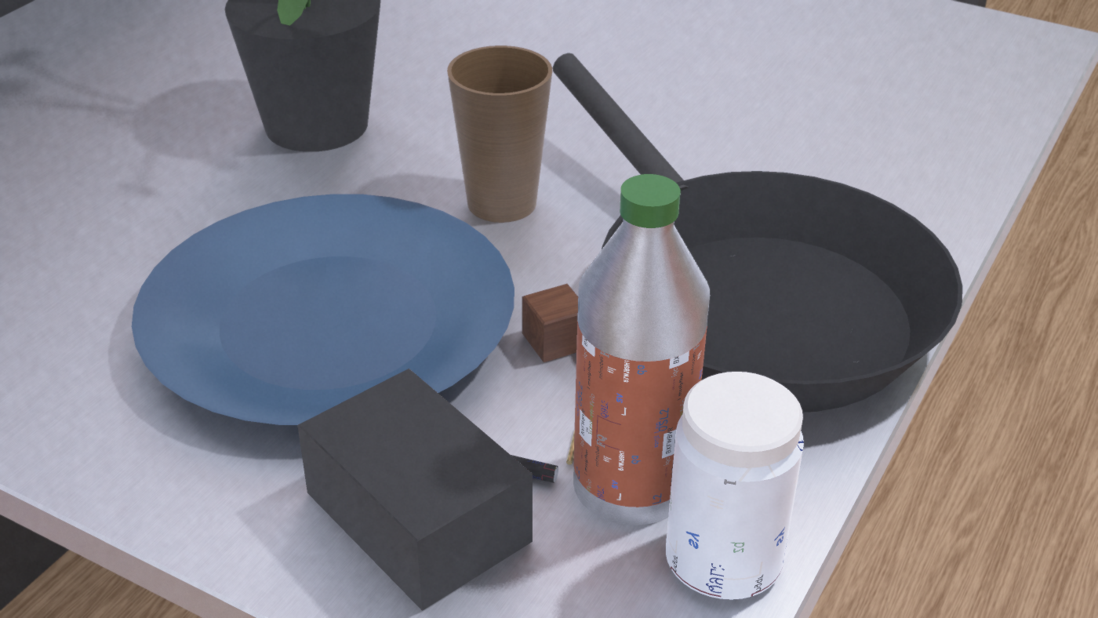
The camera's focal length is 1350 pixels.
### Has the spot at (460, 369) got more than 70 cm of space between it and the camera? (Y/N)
Y

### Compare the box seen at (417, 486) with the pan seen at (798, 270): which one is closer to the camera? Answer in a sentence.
Of the box seen at (417, 486) and the pan seen at (798, 270), the shallower in depth is the box.

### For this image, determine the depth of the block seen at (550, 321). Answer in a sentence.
The depth of the block seen at (550, 321) is 87.2 cm.

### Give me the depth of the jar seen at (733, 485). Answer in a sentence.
The z-distance from the camera to the jar seen at (733, 485) is 67.4 cm.

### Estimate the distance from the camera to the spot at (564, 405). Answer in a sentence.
From the viewpoint of this photo, the spot at (564, 405) is 85.8 cm away.

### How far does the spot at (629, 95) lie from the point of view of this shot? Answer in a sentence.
The spot at (629, 95) is at a depth of 117.8 cm.

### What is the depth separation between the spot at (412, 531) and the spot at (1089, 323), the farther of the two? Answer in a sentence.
Compared with the spot at (412, 531), the spot at (1089, 323) is farther from the lens by 129.0 cm.

